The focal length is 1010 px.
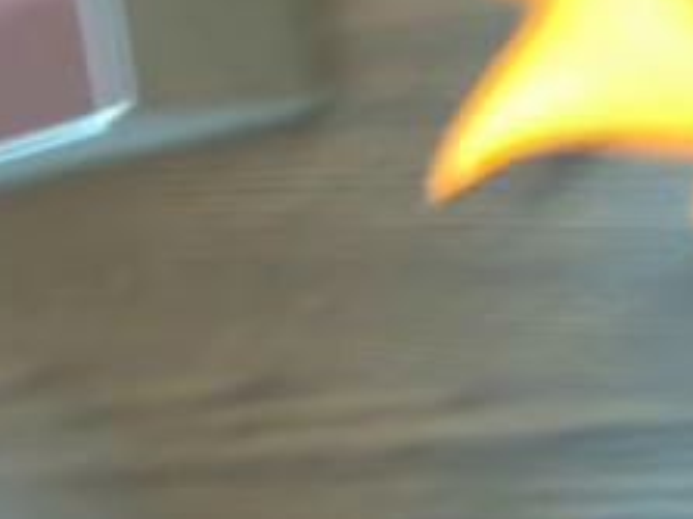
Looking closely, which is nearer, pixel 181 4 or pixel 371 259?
pixel 181 4

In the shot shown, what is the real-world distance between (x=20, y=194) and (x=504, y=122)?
0.23m

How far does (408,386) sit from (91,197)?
14.1 cm

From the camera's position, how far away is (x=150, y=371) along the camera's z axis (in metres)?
0.36

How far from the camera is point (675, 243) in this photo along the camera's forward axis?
26.0cm

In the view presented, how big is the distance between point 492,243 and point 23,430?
0.22 meters

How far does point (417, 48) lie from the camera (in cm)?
29.0

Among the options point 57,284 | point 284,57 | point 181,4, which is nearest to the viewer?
point 181,4

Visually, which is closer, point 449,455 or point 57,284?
point 449,455

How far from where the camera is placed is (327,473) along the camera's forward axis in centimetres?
33.0

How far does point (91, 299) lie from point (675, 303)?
0.21 m

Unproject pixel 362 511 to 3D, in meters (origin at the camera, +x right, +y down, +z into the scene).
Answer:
(0.005, 0.080, 0.325)

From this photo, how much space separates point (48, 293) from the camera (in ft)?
1.27

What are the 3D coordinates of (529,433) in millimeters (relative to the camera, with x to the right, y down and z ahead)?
(53, 49, 290)

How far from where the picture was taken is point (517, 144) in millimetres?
224

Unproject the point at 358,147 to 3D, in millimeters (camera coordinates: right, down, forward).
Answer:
(4, -34, 305)

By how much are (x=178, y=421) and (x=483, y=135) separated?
18.3 cm

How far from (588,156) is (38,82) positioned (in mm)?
210

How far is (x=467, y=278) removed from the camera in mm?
293

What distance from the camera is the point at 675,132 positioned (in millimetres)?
208

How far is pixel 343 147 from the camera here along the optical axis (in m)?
0.31

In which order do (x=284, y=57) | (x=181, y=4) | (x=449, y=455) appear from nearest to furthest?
(x=181, y=4)
(x=284, y=57)
(x=449, y=455)
